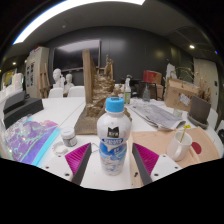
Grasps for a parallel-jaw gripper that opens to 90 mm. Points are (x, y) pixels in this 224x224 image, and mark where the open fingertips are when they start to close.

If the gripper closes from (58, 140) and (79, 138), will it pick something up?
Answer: Yes

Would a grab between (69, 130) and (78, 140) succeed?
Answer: Yes

